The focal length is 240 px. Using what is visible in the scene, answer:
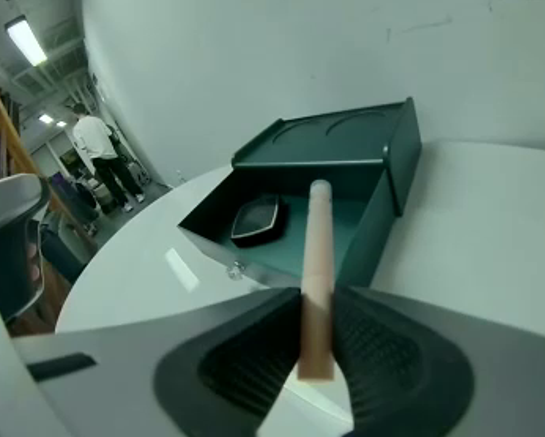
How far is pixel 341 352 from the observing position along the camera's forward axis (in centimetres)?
10.5

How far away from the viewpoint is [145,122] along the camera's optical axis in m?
1.663

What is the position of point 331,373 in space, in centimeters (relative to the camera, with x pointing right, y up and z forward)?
(2.6, -7.6, 10.7)

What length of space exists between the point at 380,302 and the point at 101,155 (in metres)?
3.786

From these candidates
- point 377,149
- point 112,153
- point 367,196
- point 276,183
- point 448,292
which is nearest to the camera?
point 448,292

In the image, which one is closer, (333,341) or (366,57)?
(333,341)

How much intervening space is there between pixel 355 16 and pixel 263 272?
34.0 centimetres

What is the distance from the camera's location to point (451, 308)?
0.145 metres

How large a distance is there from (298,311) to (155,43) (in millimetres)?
1025

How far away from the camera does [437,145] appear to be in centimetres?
27.4

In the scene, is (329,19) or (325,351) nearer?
(325,351)

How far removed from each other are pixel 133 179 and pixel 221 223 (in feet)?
12.173

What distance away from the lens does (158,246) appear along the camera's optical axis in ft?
1.409

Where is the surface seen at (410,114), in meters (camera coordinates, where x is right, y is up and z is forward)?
(0.166, 0.124, 0.238)

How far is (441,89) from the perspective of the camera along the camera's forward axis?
0.748 ft

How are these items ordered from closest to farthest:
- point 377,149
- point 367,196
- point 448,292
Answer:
point 448,292, point 377,149, point 367,196

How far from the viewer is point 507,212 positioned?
0.523 feet

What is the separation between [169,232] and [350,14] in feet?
1.558

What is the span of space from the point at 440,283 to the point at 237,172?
302 mm

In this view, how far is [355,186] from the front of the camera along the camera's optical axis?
0.249 meters

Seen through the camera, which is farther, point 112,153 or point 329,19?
point 112,153

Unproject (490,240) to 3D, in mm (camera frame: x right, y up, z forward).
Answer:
(185, -28, 156)

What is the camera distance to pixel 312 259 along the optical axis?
4.94 inches
